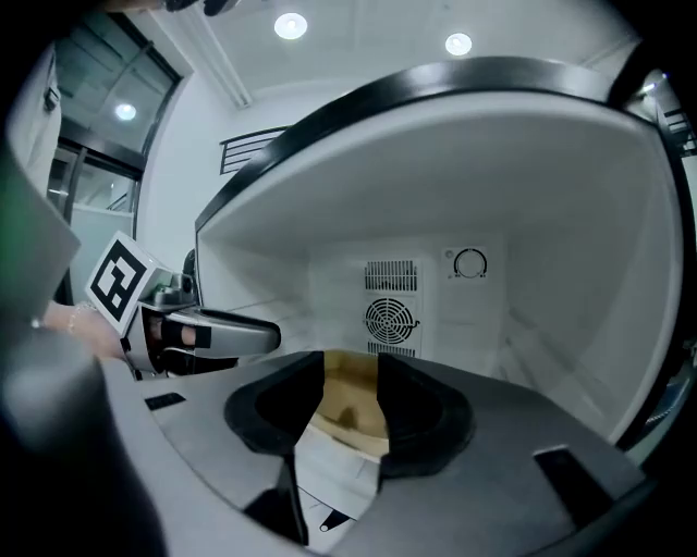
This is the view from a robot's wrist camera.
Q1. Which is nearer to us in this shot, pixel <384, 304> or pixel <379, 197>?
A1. pixel <379, 197>

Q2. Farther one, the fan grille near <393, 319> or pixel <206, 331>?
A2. fan grille near <393, 319>

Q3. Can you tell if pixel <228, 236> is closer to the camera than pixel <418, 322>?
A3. yes

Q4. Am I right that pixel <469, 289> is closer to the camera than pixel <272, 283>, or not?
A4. yes

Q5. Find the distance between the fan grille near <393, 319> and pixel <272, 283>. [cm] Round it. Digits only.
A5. 21

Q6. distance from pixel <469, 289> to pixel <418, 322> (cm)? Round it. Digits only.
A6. 9

